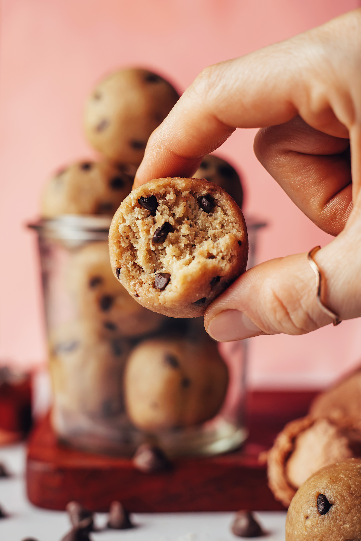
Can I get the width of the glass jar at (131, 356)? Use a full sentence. A grasp on the glass jar at (131, 356) requires a jaw opening of about 0.098 m.
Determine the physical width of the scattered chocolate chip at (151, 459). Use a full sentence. A grasp on the scattered chocolate chip at (151, 459) requires a jaw opening of about 0.013 m.
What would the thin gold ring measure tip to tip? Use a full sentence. In the real world, the longest dimension of the thin gold ring is about 0.019 m.
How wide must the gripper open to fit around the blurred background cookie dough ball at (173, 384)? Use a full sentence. The real-world width of the blurred background cookie dough ball at (173, 384) is close to 0.035 m.
